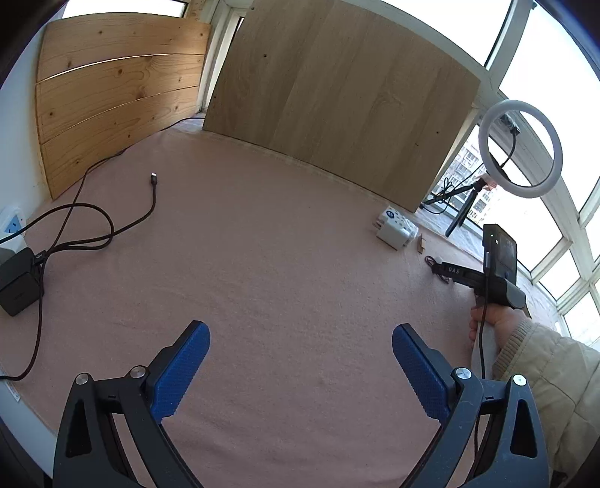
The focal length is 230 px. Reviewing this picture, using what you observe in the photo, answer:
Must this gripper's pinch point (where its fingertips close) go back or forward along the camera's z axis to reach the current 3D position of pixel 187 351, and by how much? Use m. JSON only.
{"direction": "back", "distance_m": 0.047}

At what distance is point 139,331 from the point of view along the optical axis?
0.512ft

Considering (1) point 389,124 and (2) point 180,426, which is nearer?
(2) point 180,426

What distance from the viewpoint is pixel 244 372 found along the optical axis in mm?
172

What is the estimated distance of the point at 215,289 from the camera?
8.39 inches

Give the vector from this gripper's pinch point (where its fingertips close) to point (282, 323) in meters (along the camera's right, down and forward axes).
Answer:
(-0.018, 0.031, 0.085)

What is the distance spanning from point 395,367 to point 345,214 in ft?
0.845

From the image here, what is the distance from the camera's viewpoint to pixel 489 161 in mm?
407

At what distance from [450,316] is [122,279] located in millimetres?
447

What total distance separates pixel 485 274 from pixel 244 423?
330 mm

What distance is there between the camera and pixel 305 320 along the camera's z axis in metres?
0.226

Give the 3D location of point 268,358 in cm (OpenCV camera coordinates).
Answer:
(-2.9, 9.0, 18.7)

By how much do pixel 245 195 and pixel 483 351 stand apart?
1.348 ft

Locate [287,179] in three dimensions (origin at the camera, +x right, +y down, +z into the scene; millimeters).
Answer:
(-25, -137, 401)

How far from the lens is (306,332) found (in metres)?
0.218

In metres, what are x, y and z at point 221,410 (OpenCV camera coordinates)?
(-0.062, 0.120, 0.143)

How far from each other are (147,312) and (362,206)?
15.47 inches

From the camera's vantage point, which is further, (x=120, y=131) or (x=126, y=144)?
(x=126, y=144)

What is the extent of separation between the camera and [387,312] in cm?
27.1

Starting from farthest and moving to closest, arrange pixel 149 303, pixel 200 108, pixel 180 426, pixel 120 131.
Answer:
pixel 200 108, pixel 120 131, pixel 149 303, pixel 180 426

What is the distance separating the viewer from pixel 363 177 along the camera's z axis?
48.6 cm

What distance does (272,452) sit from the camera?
0.430ft

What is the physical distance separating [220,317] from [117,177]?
0.280 metres

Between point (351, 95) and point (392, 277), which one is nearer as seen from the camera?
point (392, 277)

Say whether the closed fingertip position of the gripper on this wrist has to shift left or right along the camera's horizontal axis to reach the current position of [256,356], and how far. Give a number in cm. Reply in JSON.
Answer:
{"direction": "left", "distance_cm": 3.9}

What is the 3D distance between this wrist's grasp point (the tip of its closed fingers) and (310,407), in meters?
0.103

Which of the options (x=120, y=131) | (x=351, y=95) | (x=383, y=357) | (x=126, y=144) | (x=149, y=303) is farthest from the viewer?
(x=351, y=95)
